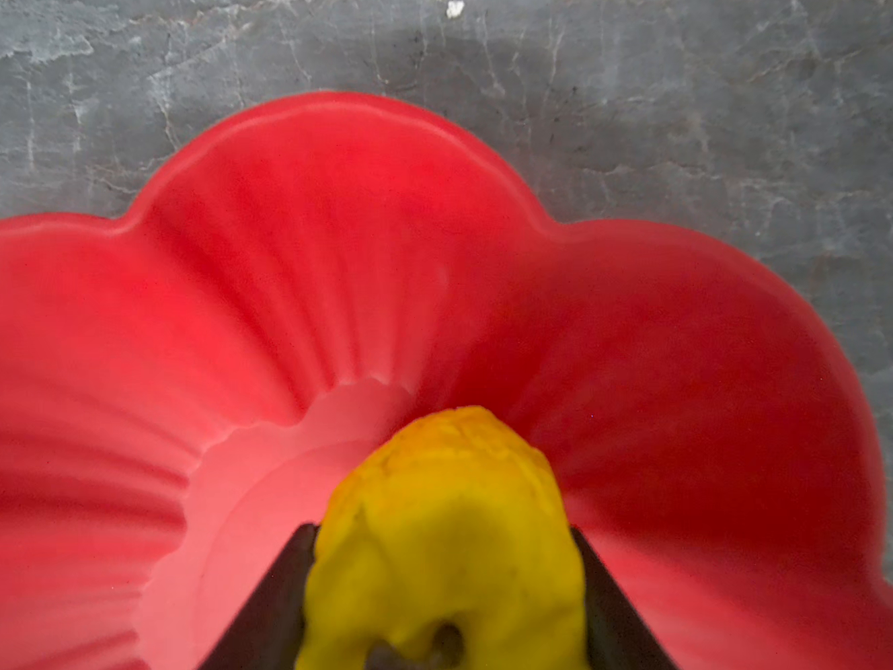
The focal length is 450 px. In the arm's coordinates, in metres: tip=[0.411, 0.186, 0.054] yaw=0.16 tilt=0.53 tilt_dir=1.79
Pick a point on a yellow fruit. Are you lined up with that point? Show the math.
Yellow fruit: at (442, 479)
Spot straight below the gripper: (442, 541)
Error right in the image ≈ 0.001 m
Error up in the image ≈ 0.018 m
Image right, in the arm's axes = (cos(yaw), sin(yaw)) = (cos(0.16), sin(0.16)) = (0.987, 0.159)
Image up, in the arm's axes = (-sin(yaw), cos(yaw)) = (-0.159, 0.987)
Move = error right · image right + error up · image up = 0.001 · (0.987, 0.159) + 0.018 · (-0.159, 0.987) = (-0.002, 0.018) m
New position = tip + move = (0.411, 0.186) + (-0.002, 0.018) = (0.409, 0.204) m
Length of the move = √((-0.002)² + 0.018²) = 0.018 m
Lined up (within 0.02 m)? 0.018 < 0.02, so yes
